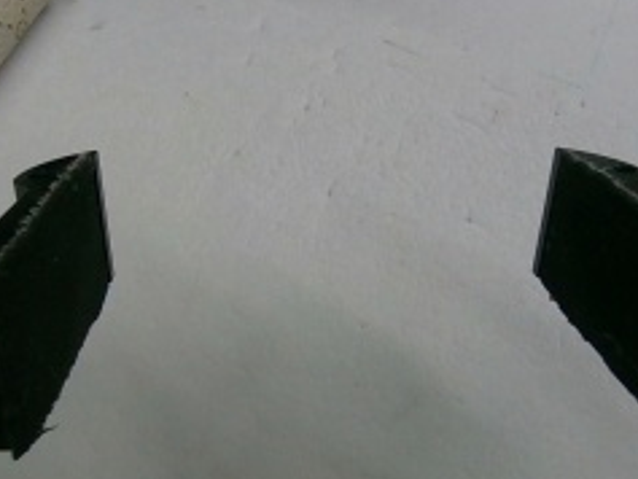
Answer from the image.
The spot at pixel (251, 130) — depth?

About 17.1 cm.

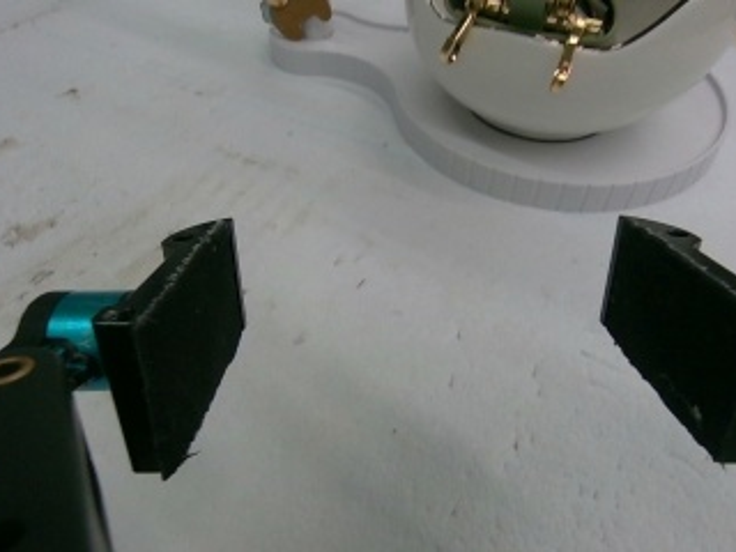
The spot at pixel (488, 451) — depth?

About 15.0 cm.

